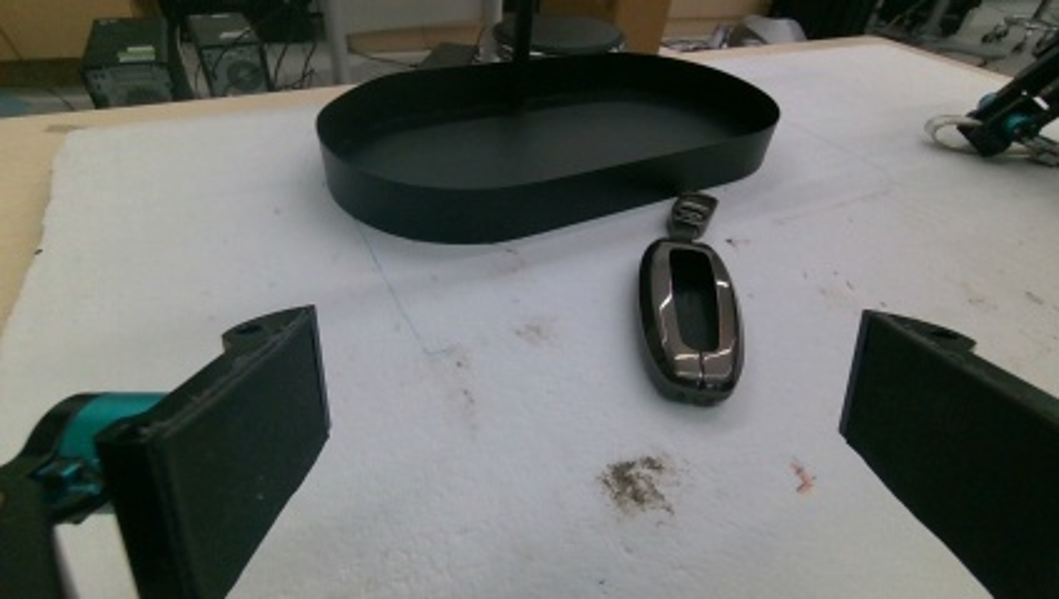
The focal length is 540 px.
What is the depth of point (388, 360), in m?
0.204
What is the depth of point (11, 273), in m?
0.241
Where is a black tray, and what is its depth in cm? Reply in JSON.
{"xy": [490, 153], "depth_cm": 33.8}
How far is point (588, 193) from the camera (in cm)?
27.5
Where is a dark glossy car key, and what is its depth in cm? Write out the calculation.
Pixel: (690, 305)
Edges: (640, 308), (731, 293)
Size in the image = √((731 - 640)² + (308 - 293)²) = 92 px
Real size ≈ 3.9 cm
Depth = focal length × real size / size in the image = 540 × 3.9 / 92 = 22.9 cm
